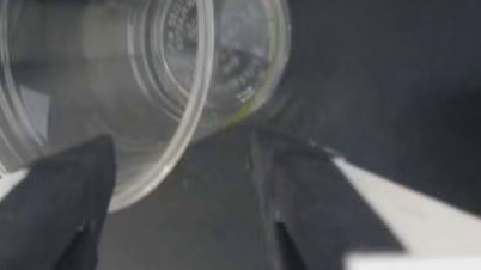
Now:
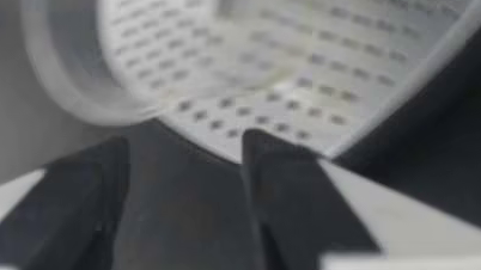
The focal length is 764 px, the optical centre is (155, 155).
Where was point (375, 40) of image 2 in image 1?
out of view
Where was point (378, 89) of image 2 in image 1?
out of view
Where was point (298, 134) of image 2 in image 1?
out of view
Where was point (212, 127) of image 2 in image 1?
out of view
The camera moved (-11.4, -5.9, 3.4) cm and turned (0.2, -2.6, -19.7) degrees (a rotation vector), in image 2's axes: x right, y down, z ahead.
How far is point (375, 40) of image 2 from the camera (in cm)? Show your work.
Match in image 1: out of view, so can't triangulate
Depth by eye ≈ 25.7 cm
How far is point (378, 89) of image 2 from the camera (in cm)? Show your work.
Match in image 1: out of view, so can't triangulate
Depth by eye ≈ 25.5 cm
